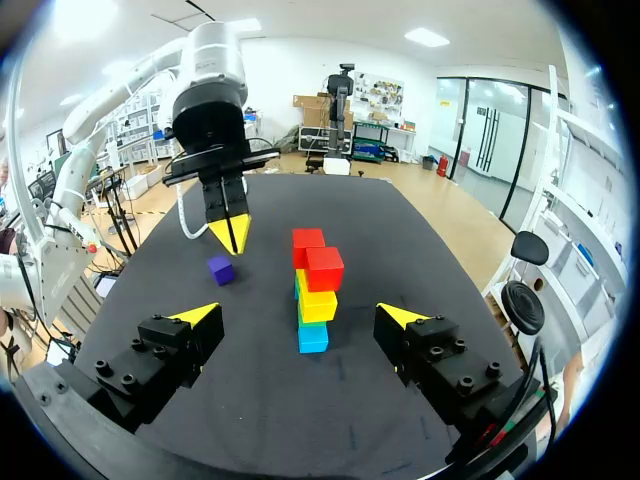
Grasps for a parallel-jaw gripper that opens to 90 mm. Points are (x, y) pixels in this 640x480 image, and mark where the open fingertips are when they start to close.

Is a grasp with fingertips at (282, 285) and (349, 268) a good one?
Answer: Yes

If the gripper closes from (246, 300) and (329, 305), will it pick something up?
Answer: No

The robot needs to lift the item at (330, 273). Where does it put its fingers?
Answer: [[280, 278], [347, 270]]

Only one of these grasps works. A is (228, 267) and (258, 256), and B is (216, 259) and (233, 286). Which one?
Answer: B

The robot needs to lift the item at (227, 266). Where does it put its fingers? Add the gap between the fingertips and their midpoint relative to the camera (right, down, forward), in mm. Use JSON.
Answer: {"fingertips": [[206, 280], [236, 267]], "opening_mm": 53, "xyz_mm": [-132, 63, 307]}

